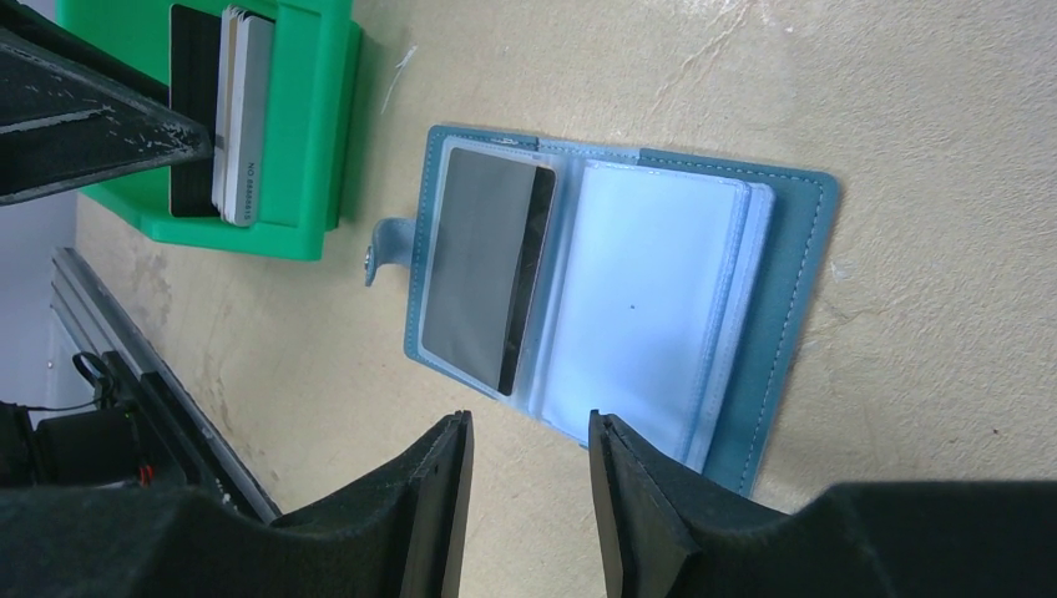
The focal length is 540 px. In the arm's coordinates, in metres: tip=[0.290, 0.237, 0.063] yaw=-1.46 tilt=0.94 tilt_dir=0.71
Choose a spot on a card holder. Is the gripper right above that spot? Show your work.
Card holder: at (626, 277)
Going straight down, the gripper lands at: (604, 378)
Offset right in the picture ≈ 0.008 m
Offset up in the picture ≈ 0.033 m
Picture right, in the arm's axes = (cos(yaw), sin(yaw)) = (cos(-1.46), sin(-1.46)) = (0.111, -0.994)
Picture up, in the arm's axes = (-sin(yaw), cos(yaw)) = (0.994, 0.111)
Move = offset right × picture right + offset up × picture up = 0.008 × (0.111, -0.994) + 0.033 × (0.994, 0.111) = (0.034, -0.004) m
New position = tip + move = (0.290, 0.237) + (0.034, -0.004) = (0.324, 0.233) m
Distance to move = √(0.034² + (-0.004)²) = 0.034 m
Lined up (within 0.02 m)? 0.034 ≥ 0.02, so no
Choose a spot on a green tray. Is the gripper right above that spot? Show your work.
Green tray: at (122, 25)
Going straight down, the gripper lands at: (604, 378)
Offset right in the picture ≈ -0.290 m
Offset up in the picture ≈ 0.173 m
Picture right, in the arm's axes = (cos(yaw), sin(yaw)) = (cos(-1.46), sin(-1.46)) = (0.111, -0.994)
Picture up, in the arm's axes = (-sin(yaw), cos(yaw)) = (0.994, 0.111)
Move = offset right × picture right + offset up × picture up = -0.290 × (0.111, -0.994) + 0.173 × (0.994, 0.111) = (0.140, 0.307) m
New position = tip + move = (0.290, 0.237) + (0.140, 0.307) = (0.430, 0.544) m
Distance to move = √(0.140² + 0.307²) = 0.337 m
Lined up (within 0.02 m)? 0.337 ≥ 0.02, so no
